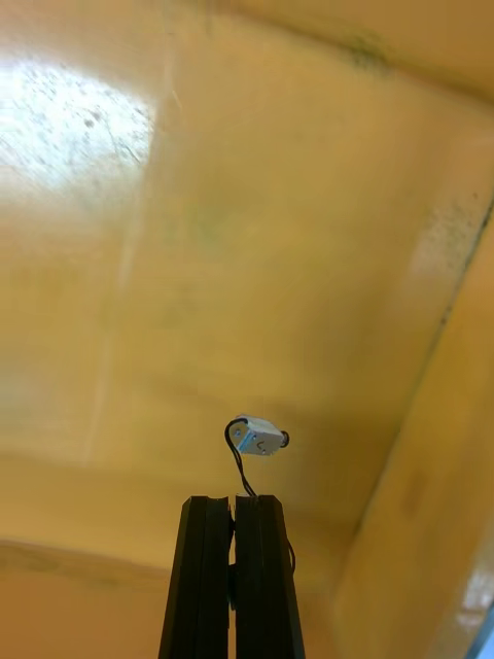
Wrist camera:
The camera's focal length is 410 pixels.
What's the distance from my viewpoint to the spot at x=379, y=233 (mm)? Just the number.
182
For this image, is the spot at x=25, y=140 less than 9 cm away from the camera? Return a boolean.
false
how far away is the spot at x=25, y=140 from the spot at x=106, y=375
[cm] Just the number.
10.7
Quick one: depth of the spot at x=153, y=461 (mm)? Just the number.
204
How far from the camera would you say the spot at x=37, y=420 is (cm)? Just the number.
19.5
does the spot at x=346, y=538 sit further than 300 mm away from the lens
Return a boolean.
false
